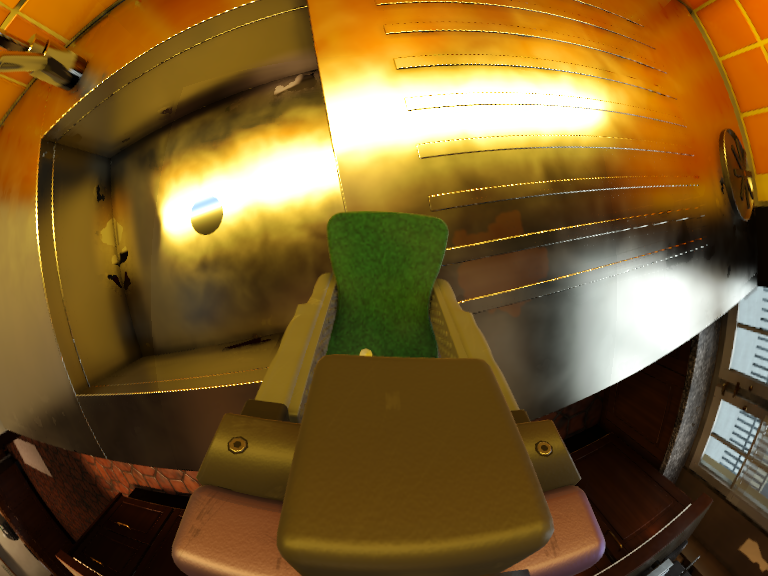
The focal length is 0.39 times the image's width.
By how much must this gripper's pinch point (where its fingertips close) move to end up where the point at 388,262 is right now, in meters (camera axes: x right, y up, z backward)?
(0.002, 0.014, 0.018)

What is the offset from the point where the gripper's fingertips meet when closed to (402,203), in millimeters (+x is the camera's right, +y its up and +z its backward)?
(13, 61, -36)

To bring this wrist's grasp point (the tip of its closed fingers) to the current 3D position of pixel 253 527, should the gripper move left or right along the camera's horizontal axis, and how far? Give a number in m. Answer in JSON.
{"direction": "left", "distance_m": 0.022}

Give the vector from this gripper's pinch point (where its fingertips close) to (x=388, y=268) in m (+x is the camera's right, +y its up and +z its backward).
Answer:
(0.002, 0.011, 0.017)

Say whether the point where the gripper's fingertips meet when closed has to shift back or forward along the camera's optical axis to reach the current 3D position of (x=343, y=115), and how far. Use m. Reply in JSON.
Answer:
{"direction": "forward", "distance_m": 0.025}

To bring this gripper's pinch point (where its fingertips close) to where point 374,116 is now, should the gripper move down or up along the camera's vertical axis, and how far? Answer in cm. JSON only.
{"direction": "up", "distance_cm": 12.8}

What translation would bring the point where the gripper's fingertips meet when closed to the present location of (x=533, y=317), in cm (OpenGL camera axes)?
(12.2, -2.3, -5.3)

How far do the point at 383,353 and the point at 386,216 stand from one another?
7.2 cm

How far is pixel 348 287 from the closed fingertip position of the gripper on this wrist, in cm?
2.6

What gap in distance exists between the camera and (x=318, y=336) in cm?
10.9

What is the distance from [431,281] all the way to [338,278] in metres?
0.05

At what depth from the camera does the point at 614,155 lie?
20.5 cm

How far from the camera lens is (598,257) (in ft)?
0.71

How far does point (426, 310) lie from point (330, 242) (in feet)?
0.20

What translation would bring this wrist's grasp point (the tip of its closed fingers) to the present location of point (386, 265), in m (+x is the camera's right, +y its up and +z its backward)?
(0.001, 0.012, 0.017)

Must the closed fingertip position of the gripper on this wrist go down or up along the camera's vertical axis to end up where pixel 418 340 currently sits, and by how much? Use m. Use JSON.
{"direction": "down", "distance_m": 0.027}

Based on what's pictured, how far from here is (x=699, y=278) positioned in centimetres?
23.0

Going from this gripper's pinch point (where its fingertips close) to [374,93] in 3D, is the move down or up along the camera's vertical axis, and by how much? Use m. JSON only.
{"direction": "up", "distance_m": 0.148}

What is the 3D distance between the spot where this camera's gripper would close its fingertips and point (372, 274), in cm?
2.0

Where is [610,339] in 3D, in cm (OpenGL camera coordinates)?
(22.2, -5.1, -23.0)
